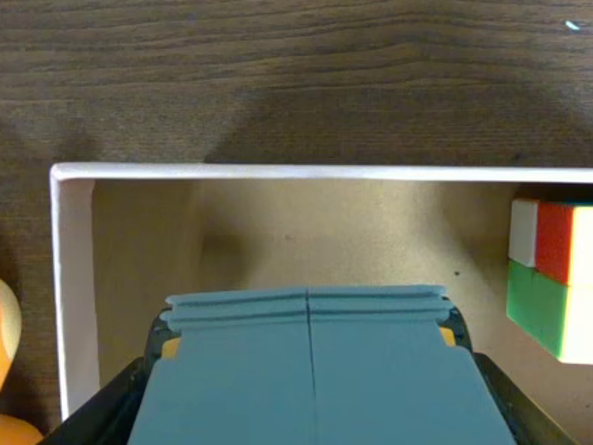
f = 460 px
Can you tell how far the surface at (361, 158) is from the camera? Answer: The surface at (361, 158) sits 19.2 centimeters from the camera.
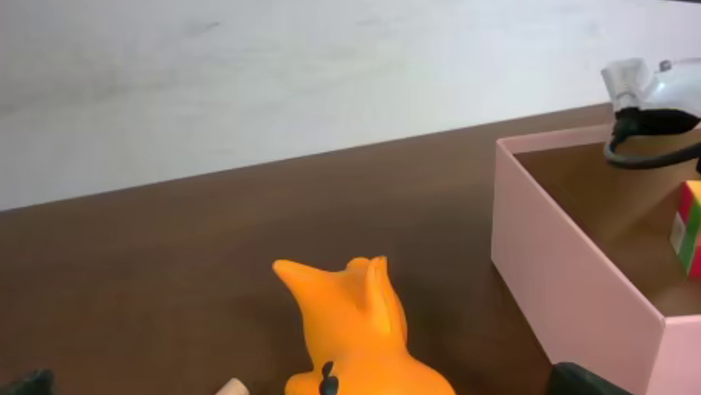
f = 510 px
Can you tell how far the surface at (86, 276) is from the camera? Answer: The surface at (86, 276) sits 44.1 centimeters from the camera.
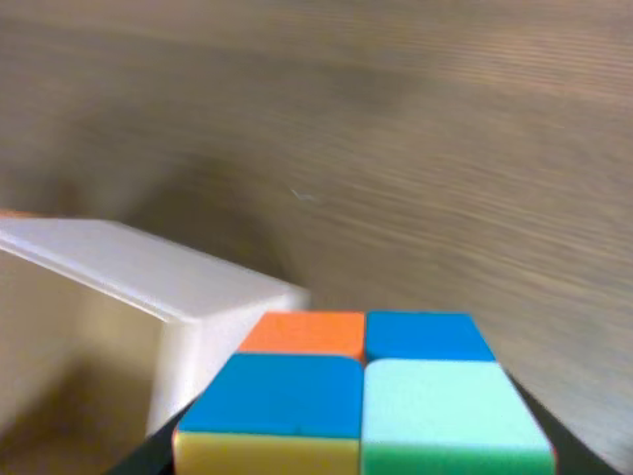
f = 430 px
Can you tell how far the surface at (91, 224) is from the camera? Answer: The surface at (91, 224) sits 31.9 centimeters from the camera.
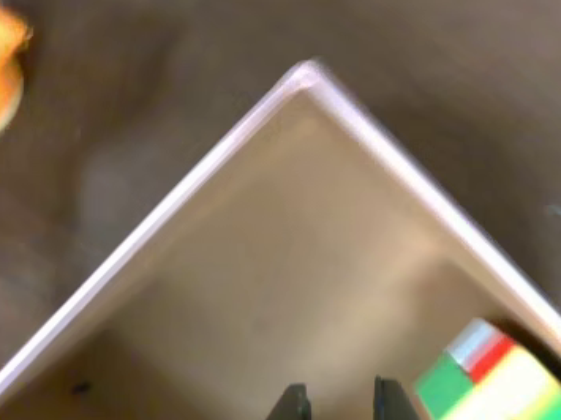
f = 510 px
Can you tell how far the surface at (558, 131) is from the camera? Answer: The surface at (558, 131) sits 24.2 centimeters from the camera.
